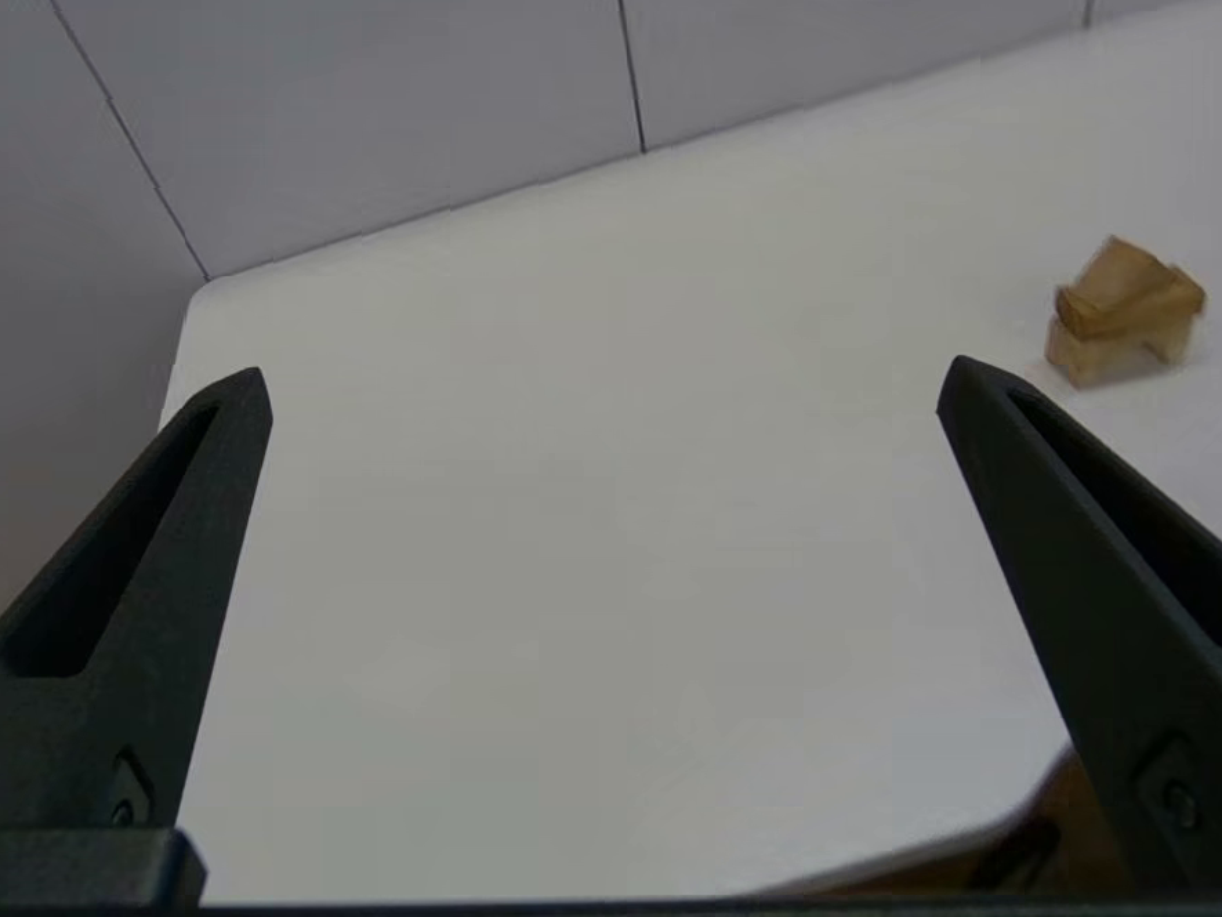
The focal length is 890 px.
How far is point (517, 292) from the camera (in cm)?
65.5
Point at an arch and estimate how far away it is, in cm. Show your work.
Position in the image: (1103, 351)
Edges: (1086, 386), (1156, 258)
Size in the image = sqrt((1156 - 1086)**2 + (386 - 258)**2) = 146 px
True size ~ 7.3 cm
Depth = focal length * true size / size in the image = 890 * 7.3 / 146 = 44.5 cm
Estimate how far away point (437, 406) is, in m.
0.58
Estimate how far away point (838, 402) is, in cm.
50.9
